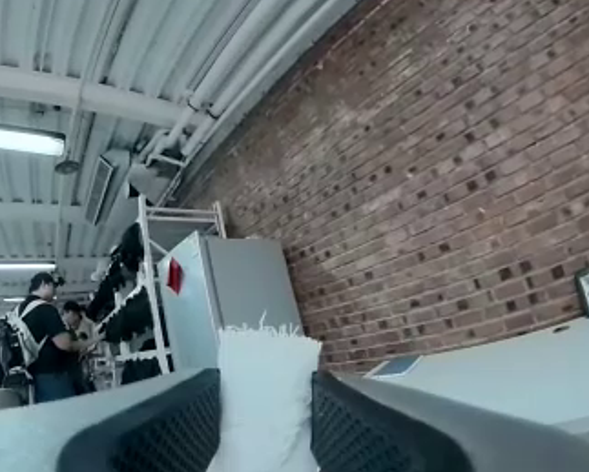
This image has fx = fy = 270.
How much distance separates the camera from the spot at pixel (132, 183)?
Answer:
229 cm.
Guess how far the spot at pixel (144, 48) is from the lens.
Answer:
Depth: 153 cm.
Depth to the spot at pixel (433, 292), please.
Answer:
Roughly 107 cm from the viewpoint.
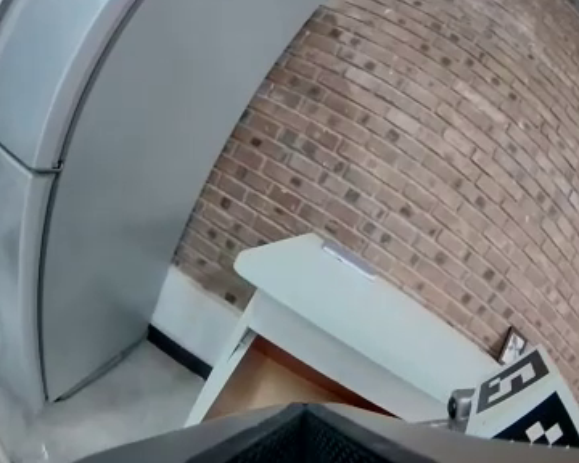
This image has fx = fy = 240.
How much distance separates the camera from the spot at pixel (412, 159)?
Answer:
74 cm.
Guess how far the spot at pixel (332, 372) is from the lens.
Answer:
Depth: 26 cm.
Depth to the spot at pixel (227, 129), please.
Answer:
Roughly 74 cm from the viewpoint.
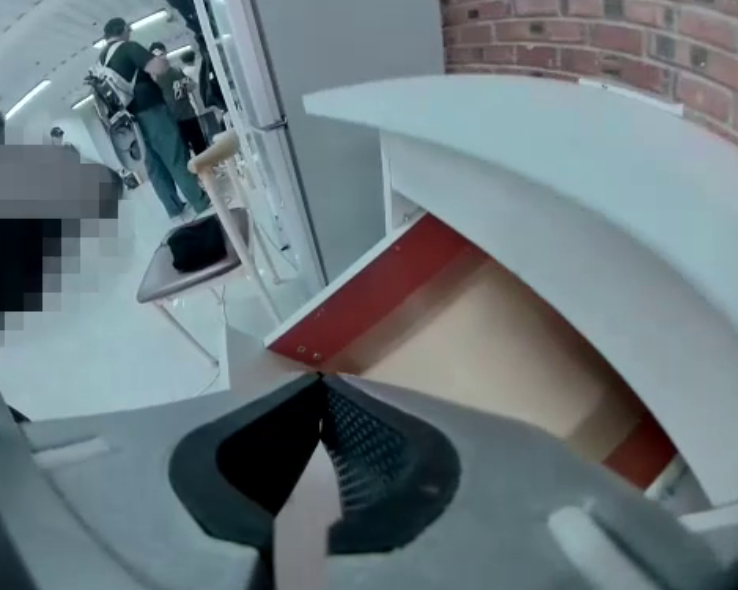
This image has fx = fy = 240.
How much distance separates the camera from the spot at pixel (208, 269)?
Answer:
51 cm.
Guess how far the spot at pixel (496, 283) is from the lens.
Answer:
Depth: 28 cm.
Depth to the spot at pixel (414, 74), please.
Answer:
Roughly 48 cm from the viewpoint.
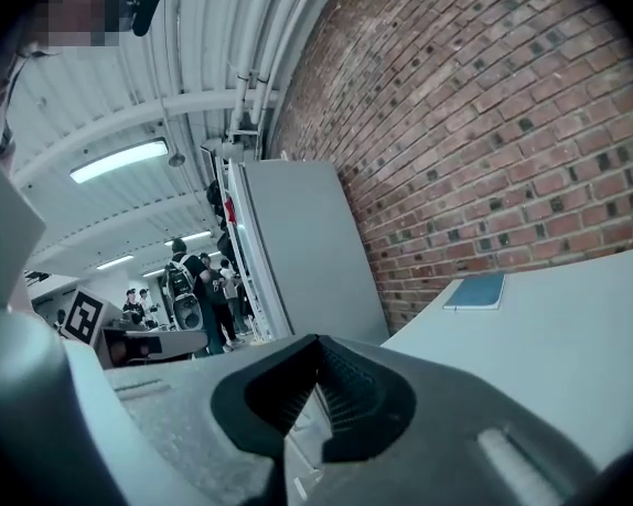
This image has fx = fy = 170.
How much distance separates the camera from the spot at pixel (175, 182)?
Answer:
228 cm.
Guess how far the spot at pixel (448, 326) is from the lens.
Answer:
Depth: 30 cm.
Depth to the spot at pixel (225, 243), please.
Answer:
Roughly 110 cm from the viewpoint.
